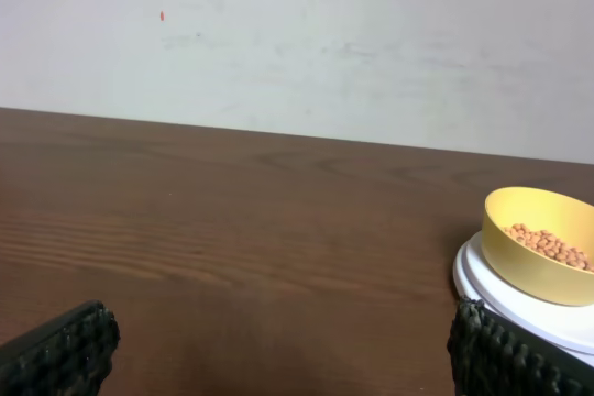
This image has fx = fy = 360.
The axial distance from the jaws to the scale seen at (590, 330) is 0.12 meters.
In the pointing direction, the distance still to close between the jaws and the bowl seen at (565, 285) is 0.14 meters.
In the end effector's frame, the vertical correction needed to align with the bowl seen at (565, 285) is 0.10 meters down.
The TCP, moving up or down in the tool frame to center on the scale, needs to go 0.13 meters down.
